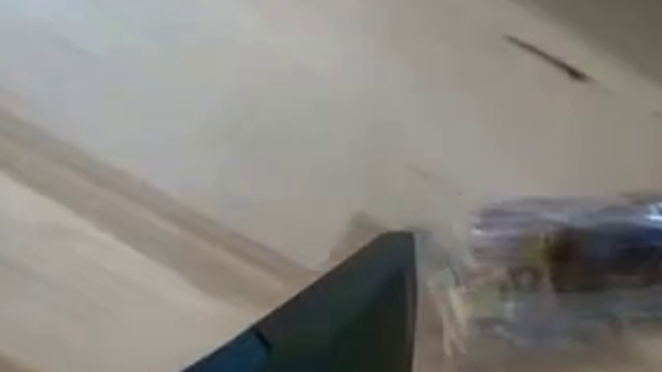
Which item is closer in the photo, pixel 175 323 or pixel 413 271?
pixel 413 271

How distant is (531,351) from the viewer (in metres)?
0.134

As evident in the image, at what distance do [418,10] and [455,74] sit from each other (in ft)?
0.040

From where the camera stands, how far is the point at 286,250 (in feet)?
0.457

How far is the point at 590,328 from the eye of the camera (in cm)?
13.1

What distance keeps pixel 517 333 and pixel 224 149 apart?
0.060 meters

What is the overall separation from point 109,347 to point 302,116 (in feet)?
0.181

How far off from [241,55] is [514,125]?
0.048 metres

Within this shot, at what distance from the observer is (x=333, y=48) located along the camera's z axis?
0.427 ft

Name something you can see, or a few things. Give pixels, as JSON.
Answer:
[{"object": "small clear-wrapped dark candy", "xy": [597, 260]}]

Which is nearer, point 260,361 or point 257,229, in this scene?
point 260,361

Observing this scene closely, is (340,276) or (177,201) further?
(177,201)

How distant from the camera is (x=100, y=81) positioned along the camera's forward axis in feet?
0.458

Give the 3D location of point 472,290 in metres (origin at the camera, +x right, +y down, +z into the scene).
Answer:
(0.025, 0.018, 0.134)

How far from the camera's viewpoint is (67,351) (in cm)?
15.2

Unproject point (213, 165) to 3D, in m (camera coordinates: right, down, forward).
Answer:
(-0.019, -0.004, 0.139)

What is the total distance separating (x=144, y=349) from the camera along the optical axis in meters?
0.149

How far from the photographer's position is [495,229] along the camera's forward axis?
131 millimetres
